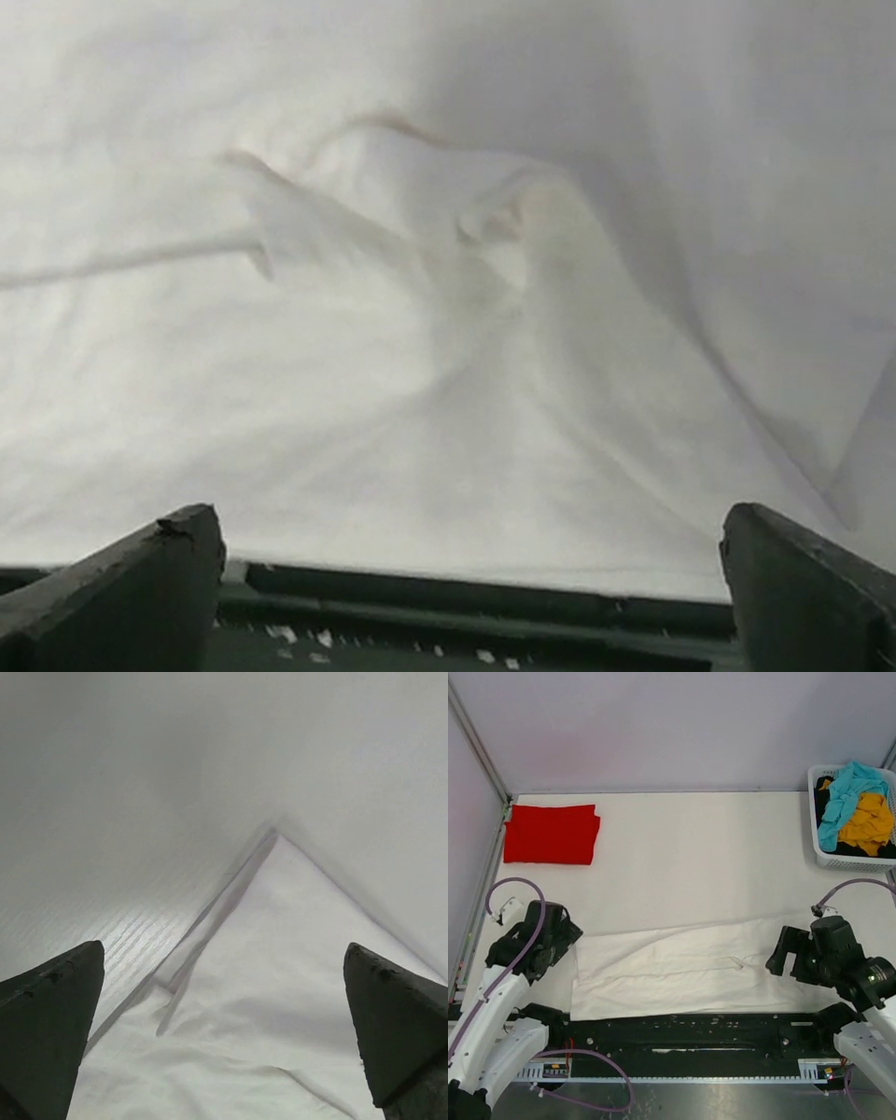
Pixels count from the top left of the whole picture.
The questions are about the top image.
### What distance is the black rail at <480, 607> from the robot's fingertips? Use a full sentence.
The black rail at <480, 607> lies roughly 12.9 cm from the fingertips.

